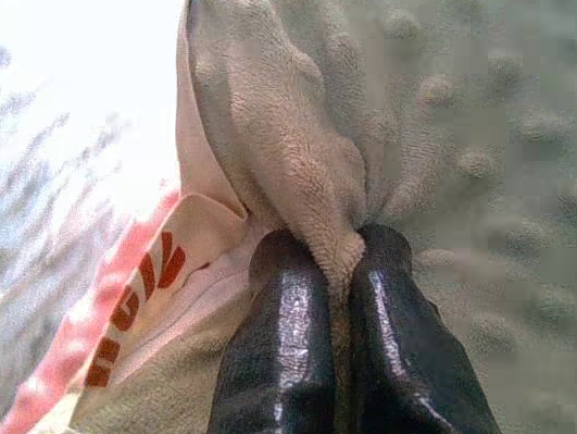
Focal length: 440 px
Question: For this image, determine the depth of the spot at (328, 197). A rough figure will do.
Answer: 8 cm

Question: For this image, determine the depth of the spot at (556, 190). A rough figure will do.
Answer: 10 cm

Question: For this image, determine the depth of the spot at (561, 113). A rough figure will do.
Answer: 10 cm

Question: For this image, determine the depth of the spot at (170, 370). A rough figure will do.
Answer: 8 cm

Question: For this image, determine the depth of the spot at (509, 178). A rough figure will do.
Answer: 10 cm

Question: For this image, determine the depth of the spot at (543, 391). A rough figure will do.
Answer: 9 cm

